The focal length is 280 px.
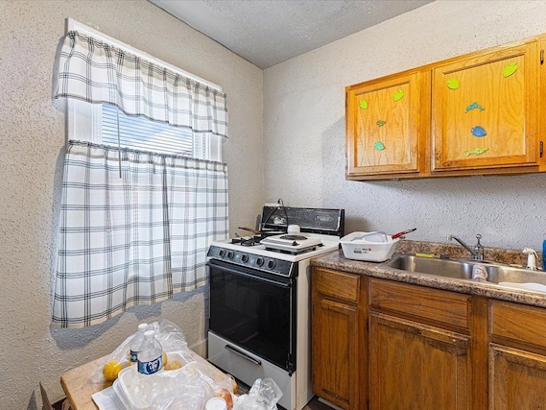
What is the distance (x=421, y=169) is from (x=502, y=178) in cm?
50

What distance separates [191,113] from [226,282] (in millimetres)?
1280

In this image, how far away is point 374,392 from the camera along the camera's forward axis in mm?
1534

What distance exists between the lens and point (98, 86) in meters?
1.50

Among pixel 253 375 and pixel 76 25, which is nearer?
pixel 76 25

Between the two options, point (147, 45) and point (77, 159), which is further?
point (147, 45)

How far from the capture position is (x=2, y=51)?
126 centimetres

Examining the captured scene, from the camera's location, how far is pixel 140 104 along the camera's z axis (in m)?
1.71

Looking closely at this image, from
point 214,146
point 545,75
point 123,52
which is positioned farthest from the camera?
point 214,146

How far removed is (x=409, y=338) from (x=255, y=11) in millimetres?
2260

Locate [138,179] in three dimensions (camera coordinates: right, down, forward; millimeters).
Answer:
(-853, -164, 1723)

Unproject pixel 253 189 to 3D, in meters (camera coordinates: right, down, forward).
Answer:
(-0.20, -0.15, 2.76)

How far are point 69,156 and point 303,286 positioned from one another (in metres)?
1.50

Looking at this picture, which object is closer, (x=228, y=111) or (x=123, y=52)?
(x=123, y=52)

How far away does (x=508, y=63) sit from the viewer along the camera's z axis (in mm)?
1439

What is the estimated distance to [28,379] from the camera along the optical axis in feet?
4.41

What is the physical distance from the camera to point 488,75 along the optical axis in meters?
1.48

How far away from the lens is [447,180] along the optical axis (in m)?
1.91

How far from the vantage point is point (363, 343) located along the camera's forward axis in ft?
5.17

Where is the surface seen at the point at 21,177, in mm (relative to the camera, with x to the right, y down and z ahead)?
(-1246, -138, 1323)

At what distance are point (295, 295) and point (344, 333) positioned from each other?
36 centimetres

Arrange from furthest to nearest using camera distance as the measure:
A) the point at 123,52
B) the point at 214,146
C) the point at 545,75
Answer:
the point at 214,146, the point at 123,52, the point at 545,75

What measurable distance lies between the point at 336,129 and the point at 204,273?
1.61m
